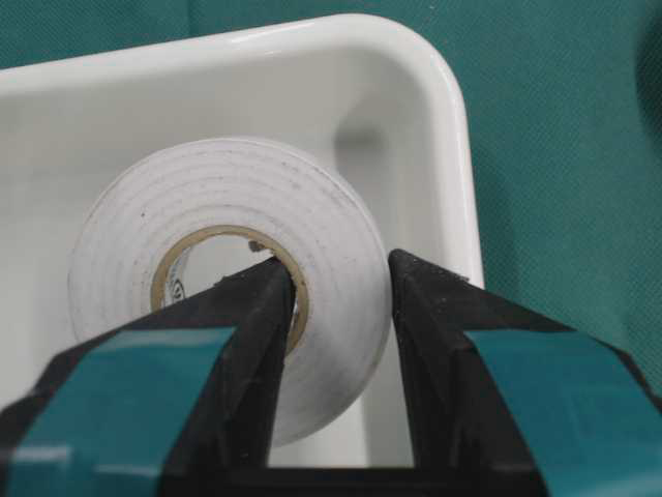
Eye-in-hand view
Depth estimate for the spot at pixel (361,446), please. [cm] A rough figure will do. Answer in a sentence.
It's roughly 21cm from the lens.

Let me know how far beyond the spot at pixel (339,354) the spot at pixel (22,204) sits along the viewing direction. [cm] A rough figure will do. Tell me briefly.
Looks like 10cm.

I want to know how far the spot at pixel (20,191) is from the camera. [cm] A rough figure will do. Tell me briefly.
23cm, roughly.

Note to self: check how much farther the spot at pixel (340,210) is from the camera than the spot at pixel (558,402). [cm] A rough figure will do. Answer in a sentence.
It's 6cm deeper.

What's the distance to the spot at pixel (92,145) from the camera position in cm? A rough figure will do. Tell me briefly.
22cm, roughly.

